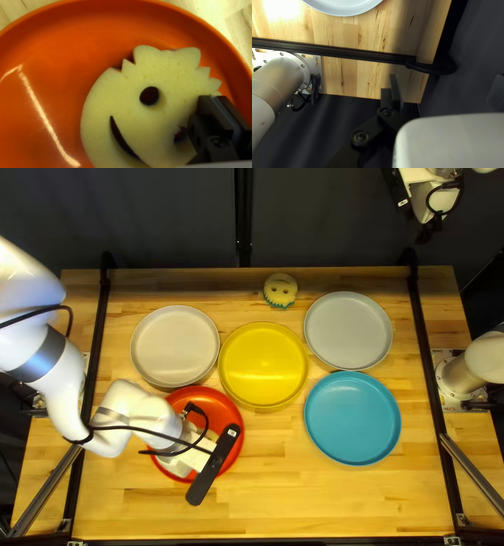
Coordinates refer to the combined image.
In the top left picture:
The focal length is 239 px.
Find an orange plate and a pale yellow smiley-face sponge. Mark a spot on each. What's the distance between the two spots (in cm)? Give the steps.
Orange plate: pixel (49, 46), depth ≈ 18.0 cm
Pale yellow smiley-face sponge: pixel (116, 100), depth ≈ 16.0 cm
Gap in the image plane ≈ 6.6 cm
Depth gap = 18.0 - 16.0 = 2.0 cm
Straight-line distance = sqrt(gap in the image plane^2 + depth gap^2) = sqrt(6.6^2 + 2.0^2) = 6.9 cm
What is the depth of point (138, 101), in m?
0.16
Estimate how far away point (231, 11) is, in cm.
18.2
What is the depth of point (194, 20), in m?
0.16
